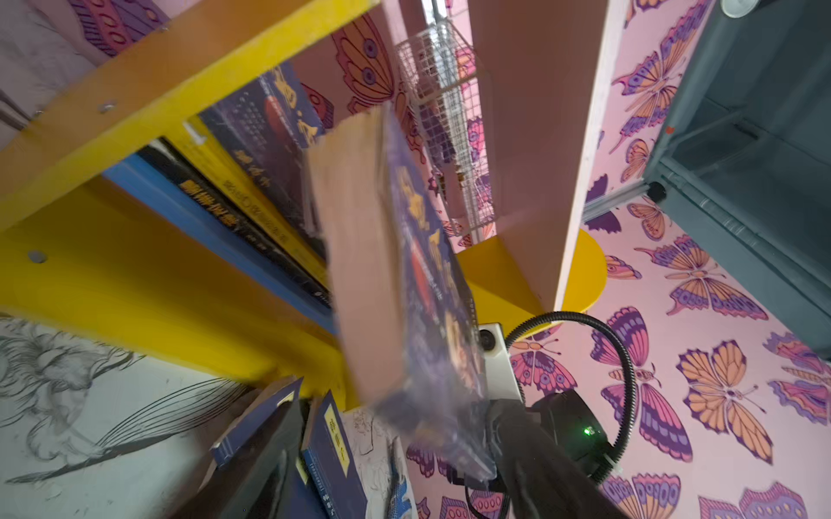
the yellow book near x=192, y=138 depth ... 15.7 cm
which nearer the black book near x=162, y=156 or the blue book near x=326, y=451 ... the black book
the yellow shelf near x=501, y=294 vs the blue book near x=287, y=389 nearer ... the blue book
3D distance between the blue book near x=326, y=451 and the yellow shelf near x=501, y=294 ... 37.4 cm
